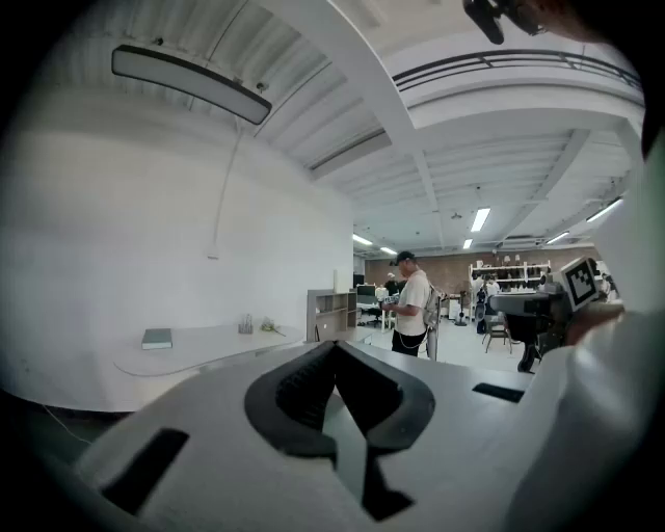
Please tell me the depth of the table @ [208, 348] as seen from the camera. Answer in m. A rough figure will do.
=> 0.7 m
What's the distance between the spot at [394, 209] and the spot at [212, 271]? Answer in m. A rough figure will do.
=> 3.2 m
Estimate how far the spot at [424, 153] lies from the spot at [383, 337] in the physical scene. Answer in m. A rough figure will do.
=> 3.9 m
